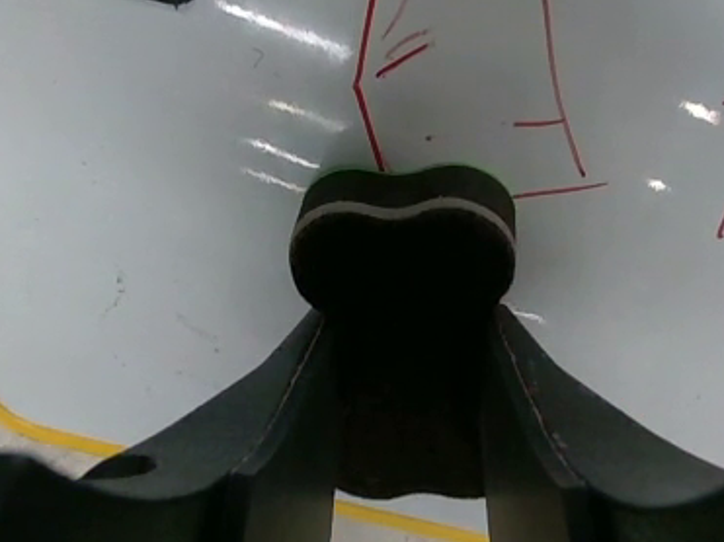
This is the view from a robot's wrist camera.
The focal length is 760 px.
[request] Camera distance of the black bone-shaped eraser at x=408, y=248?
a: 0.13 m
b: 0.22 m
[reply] a
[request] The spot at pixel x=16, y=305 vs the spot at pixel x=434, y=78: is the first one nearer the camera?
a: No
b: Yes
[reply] a
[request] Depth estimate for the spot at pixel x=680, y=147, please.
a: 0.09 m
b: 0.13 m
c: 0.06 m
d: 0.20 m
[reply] b
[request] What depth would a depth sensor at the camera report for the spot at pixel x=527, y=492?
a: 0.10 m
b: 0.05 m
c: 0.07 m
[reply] c
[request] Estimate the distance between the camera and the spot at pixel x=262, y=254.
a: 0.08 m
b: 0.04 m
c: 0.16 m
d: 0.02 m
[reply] c
